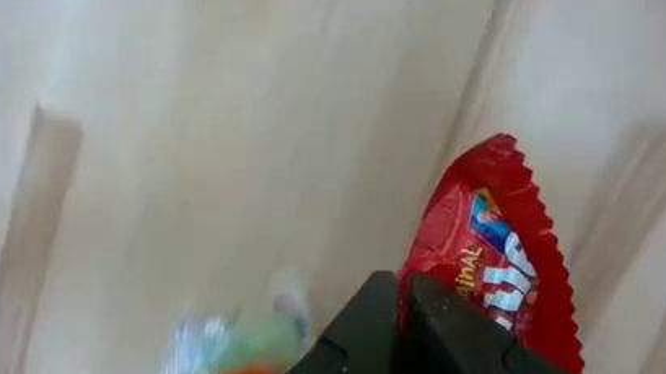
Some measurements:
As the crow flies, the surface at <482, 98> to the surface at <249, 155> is 92 millimeters.
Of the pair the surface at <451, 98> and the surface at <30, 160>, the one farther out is the surface at <30, 160>.
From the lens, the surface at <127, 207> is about 223 millimeters away.
